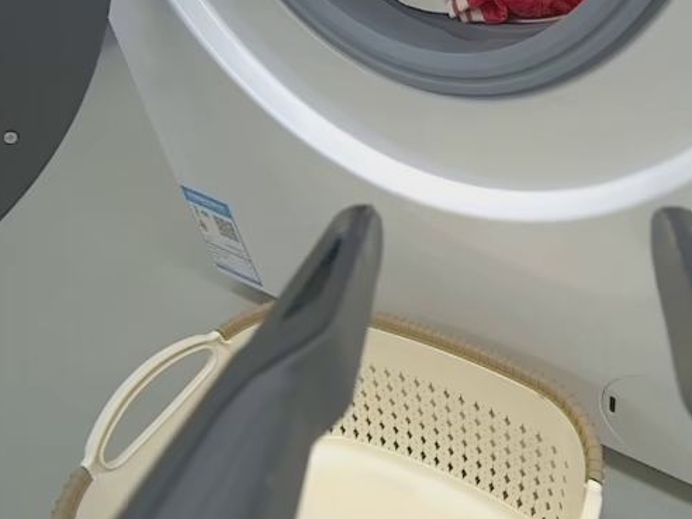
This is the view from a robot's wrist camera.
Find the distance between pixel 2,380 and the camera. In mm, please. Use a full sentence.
Pixel 2,380 has a depth from the camera of 716 mm.

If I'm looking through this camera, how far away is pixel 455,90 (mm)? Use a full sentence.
From where the picture was taken, pixel 455,90 is about 388 mm away.

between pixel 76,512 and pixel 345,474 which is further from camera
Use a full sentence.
In terms of distance to the camera, between pixel 76,512 and pixel 345,474 the larger belongs to pixel 345,474.

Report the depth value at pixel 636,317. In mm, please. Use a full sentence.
Seen from the camera, pixel 636,317 lies at a depth of 390 mm.

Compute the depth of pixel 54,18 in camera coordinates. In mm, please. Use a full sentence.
Pixel 54,18 lies at roughly 431 mm from the camera.

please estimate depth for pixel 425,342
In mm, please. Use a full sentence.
The z-distance from the camera to pixel 425,342 is 468 mm.

